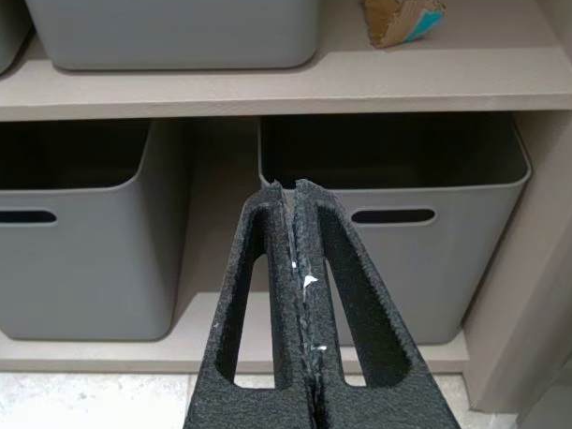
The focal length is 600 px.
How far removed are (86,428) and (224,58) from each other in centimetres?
52.1

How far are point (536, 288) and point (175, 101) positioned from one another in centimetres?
38.3

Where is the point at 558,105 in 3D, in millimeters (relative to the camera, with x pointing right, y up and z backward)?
(216, 87, -501)

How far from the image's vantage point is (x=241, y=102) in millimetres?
491

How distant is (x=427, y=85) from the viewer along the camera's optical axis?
50.0 centimetres

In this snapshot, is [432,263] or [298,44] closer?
[298,44]

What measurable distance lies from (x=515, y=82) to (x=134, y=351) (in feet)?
1.851

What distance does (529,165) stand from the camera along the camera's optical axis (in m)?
0.587

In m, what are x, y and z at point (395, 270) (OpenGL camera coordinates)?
(0.116, -0.060, -0.666)

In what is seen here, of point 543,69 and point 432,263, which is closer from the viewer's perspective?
point 543,69

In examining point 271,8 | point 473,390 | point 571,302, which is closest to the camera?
point 271,8

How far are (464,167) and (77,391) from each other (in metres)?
0.576

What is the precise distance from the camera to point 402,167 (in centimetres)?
91.7

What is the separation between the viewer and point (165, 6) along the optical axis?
1.488 ft

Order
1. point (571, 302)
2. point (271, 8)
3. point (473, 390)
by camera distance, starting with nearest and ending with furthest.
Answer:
point (271, 8), point (571, 302), point (473, 390)

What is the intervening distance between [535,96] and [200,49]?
268mm

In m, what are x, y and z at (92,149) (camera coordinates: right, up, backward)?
(-0.285, 0.095, -0.866)

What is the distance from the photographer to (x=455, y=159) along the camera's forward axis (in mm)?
785

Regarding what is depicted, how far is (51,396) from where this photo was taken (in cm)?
78.1

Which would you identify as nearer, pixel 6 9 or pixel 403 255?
pixel 6 9

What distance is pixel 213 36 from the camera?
18.75 inches

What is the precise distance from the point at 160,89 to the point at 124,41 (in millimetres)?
47

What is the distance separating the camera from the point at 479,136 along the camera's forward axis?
2.313ft
